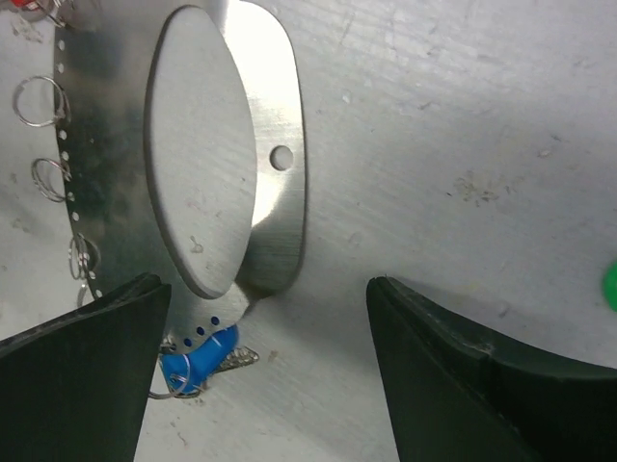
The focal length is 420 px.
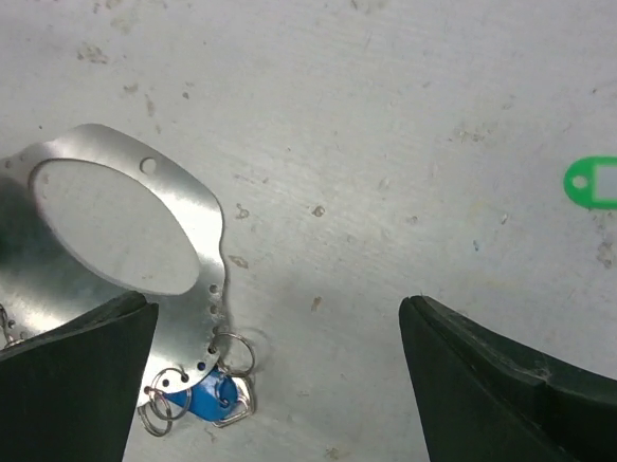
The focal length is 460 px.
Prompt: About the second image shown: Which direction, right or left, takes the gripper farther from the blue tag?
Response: Right.

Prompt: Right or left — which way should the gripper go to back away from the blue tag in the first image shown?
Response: Right.

